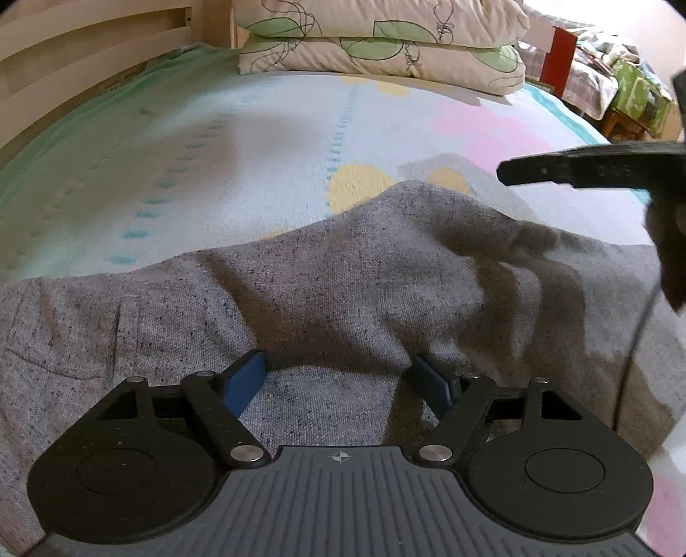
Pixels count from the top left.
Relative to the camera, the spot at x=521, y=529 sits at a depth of 3.8cm.
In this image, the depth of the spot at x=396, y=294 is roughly 16.3cm.
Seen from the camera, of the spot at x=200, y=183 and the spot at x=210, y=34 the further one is the spot at x=210, y=34.
